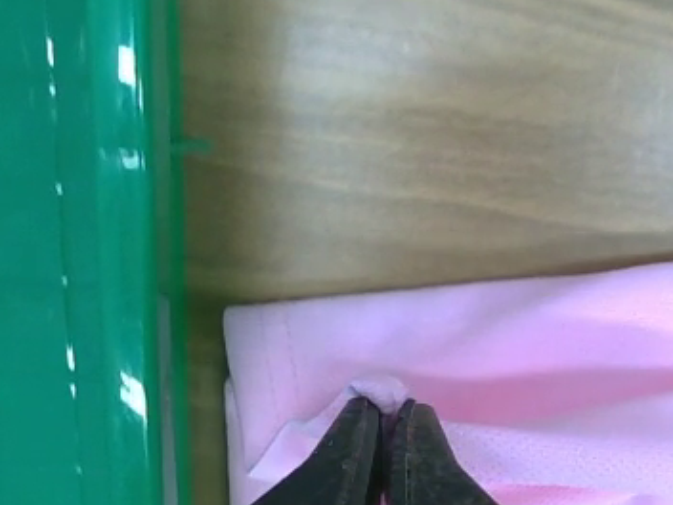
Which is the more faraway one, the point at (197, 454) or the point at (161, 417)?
the point at (197, 454)
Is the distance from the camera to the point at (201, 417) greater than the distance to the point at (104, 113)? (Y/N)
Y
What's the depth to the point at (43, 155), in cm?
21.4 cm
